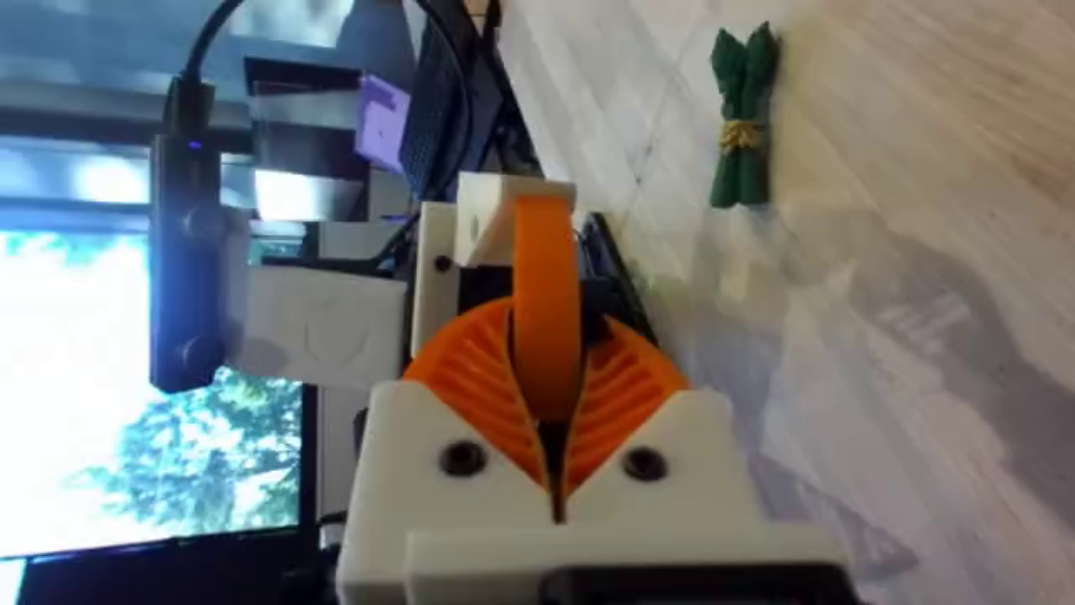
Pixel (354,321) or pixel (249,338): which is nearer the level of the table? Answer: pixel (354,321)
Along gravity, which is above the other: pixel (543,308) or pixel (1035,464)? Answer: pixel (543,308)
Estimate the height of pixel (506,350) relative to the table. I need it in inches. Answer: 7.6
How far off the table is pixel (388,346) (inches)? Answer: 8.0
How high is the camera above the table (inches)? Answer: 9.3
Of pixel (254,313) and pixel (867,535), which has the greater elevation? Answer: pixel (254,313)
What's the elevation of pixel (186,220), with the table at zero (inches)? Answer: 11.5
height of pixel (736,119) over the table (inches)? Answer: 0.7
